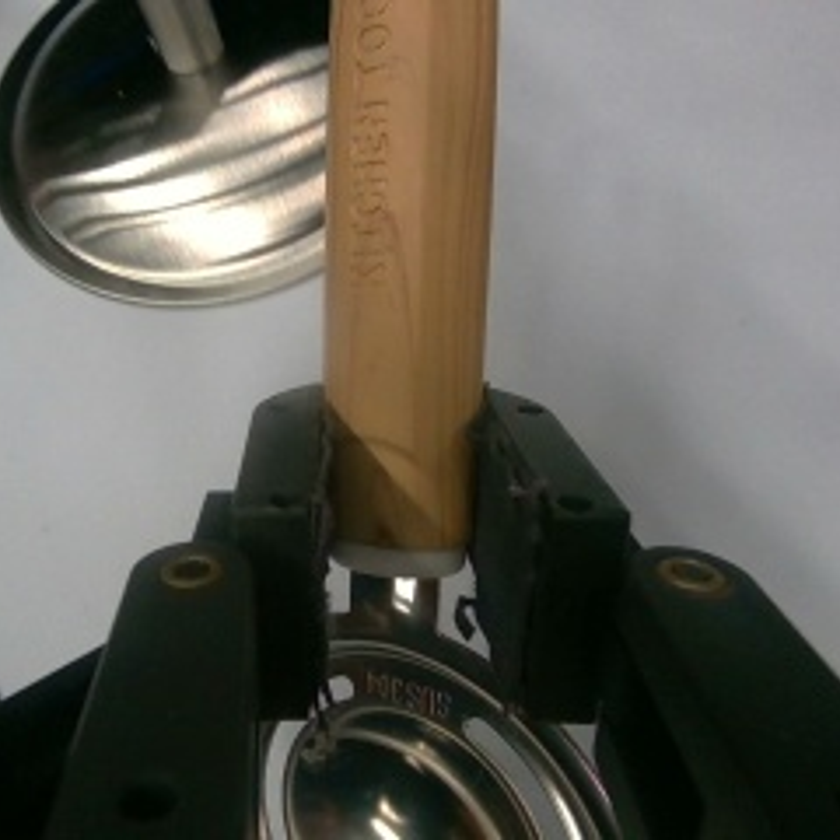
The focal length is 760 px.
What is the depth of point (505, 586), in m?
0.083
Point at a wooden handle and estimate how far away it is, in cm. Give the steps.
Pixel: (411, 99)
Edge pixels: (327, 285), (485, 289)
Apparent size = √((485 - 327)² + (289 - 285)²) = 158 px
Real size ≈ 2.0 cm
Distance from the camera = focal length × real size / apparent size = 760 × 2.0 / 158 = 9.6 cm
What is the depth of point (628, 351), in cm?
19.2
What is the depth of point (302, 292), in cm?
21.0
